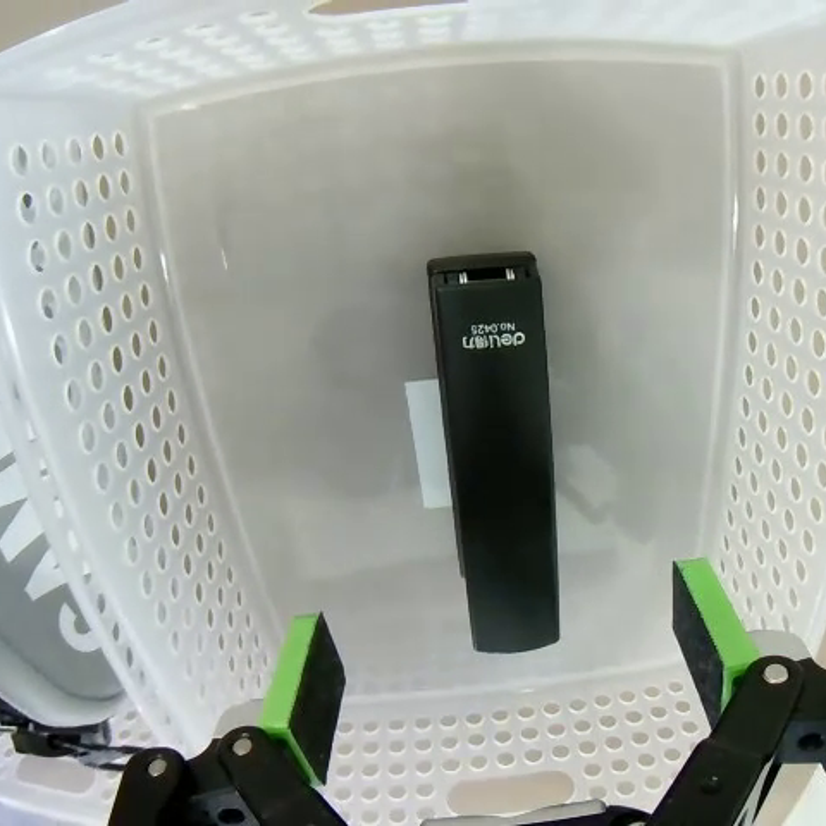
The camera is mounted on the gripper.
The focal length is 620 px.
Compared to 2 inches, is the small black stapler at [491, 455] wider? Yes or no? no
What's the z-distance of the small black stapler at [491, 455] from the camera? ~7.0 inches
